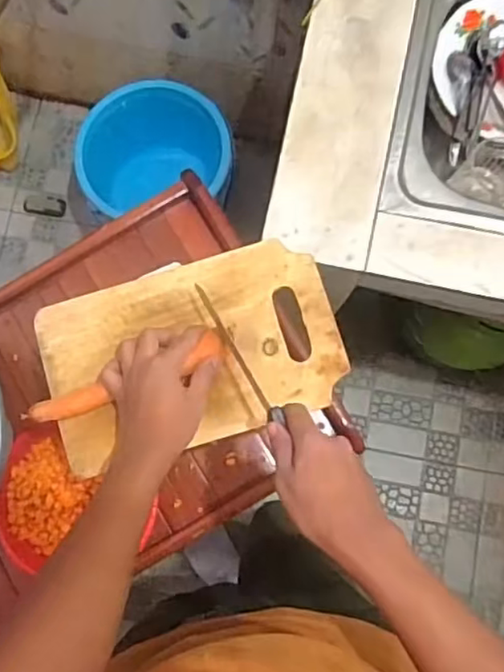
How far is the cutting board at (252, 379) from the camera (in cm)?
62.1
